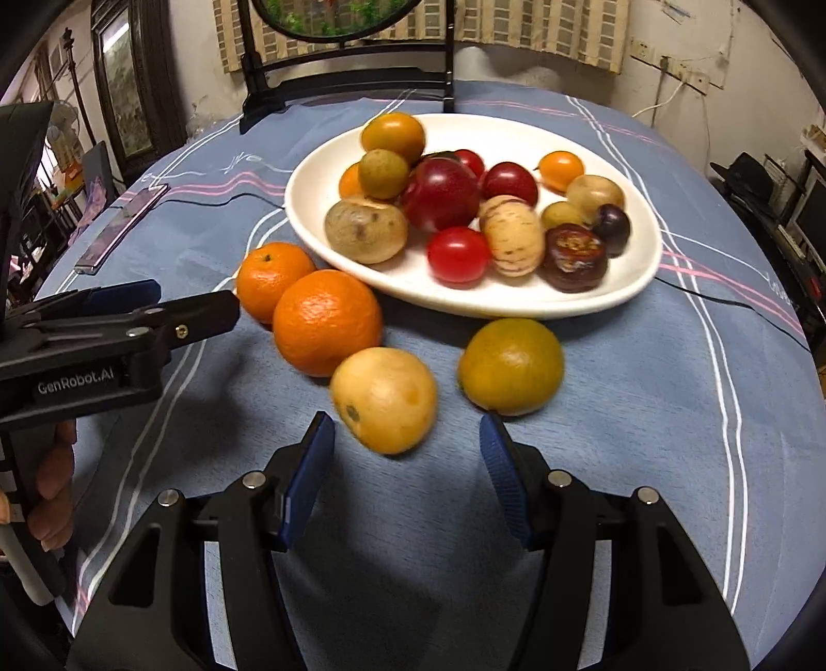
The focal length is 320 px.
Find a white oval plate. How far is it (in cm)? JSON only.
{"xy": [465, 131], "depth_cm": 25.5}
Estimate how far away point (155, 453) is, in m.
0.114
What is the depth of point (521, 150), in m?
0.245
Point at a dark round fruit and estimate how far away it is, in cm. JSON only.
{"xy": [574, 264], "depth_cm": 14.1}
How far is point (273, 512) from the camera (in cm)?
6.6
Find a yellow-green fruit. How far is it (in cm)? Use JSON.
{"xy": [511, 366], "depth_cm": 10.5}
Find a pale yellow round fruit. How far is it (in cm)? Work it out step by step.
Pixel: (382, 392)
Opposite edges: (353, 355), (421, 439)
Apparent size = sqrt((421 - 353)^2 + (439 - 355)^2) = 108 px
Actual size ≈ 3.7 cm
Distance = focal length * actual size / apparent size = 320 * 3.7 / 108 = 11.0 cm
